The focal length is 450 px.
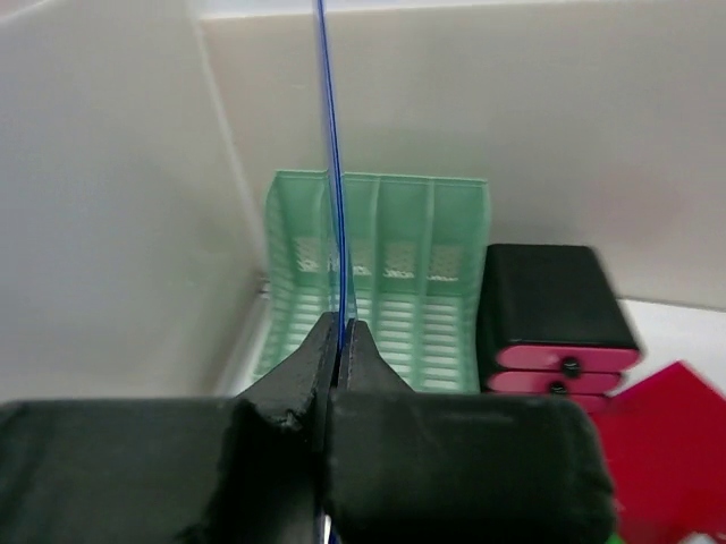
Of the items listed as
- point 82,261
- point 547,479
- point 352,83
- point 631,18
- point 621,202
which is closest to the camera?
point 547,479

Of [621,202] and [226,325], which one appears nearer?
[621,202]

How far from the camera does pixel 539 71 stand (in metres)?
0.60

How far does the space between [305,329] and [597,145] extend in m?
0.56

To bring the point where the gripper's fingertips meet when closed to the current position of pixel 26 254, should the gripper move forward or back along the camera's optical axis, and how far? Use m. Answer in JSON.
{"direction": "forward", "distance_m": 0.241}

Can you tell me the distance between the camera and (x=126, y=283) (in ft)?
1.73

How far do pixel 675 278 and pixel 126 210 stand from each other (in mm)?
902

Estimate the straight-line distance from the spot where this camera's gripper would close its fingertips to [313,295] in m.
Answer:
0.72

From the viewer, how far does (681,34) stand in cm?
53.5

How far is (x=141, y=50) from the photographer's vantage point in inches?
20.14

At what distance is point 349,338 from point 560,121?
643 millimetres

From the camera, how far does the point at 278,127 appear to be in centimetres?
73.0

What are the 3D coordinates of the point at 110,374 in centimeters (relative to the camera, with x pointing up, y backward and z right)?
(-11.4, -51.3, -29.3)

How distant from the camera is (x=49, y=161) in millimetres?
404

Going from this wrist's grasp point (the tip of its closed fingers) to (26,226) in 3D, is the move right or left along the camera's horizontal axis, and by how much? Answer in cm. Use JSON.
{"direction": "left", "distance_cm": 29.0}

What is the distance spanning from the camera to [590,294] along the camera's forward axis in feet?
2.02

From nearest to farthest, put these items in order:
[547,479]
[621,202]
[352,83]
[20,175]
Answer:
1. [547,479]
2. [20,175]
3. [352,83]
4. [621,202]

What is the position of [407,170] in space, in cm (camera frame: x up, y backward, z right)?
(17.7, -74.7, 7.5)

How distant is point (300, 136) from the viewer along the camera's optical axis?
735 mm

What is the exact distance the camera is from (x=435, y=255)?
77.7 cm

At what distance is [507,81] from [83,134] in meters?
0.52

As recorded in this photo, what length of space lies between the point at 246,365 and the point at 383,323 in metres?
0.25

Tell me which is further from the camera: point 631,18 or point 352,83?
point 352,83

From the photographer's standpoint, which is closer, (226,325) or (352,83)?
(352,83)

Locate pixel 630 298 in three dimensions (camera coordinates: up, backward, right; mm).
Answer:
(-44, -856, 517)

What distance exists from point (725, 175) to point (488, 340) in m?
0.43

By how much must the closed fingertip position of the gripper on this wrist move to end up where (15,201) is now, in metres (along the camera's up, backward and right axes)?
(0.080, -0.226, -0.290)
